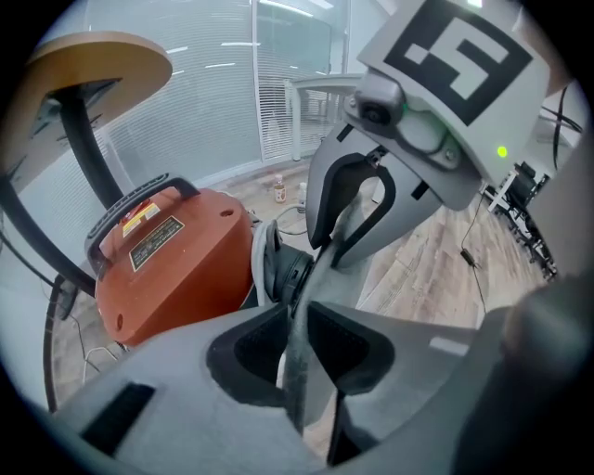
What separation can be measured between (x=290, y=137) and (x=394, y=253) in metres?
1.322

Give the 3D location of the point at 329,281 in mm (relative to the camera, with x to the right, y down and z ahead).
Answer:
(32, 44, 126)

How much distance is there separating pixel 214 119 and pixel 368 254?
1.234 m

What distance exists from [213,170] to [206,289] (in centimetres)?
123.3

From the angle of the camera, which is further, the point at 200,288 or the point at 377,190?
the point at 377,190

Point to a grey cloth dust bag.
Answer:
(299, 371)

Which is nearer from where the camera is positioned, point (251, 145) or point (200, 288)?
point (200, 288)

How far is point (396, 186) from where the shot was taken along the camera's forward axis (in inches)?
3.20

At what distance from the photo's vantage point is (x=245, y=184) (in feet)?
3.358

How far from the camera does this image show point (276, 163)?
4.260 feet

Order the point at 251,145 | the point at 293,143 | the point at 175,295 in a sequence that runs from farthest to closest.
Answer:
the point at 293,143 > the point at 251,145 > the point at 175,295

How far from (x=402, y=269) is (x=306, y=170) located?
1068mm

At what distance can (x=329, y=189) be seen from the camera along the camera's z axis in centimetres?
11.7

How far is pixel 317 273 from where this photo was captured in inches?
4.80

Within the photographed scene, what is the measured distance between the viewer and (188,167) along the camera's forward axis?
2.782 ft

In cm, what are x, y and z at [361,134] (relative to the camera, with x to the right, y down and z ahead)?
(4.8, -7.4, 8.5)

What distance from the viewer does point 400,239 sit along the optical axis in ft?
2.180

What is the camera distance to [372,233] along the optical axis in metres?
0.100

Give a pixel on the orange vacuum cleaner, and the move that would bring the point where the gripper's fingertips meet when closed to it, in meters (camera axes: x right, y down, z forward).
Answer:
(176, 269), offset (-0.091, -0.029, -0.032)
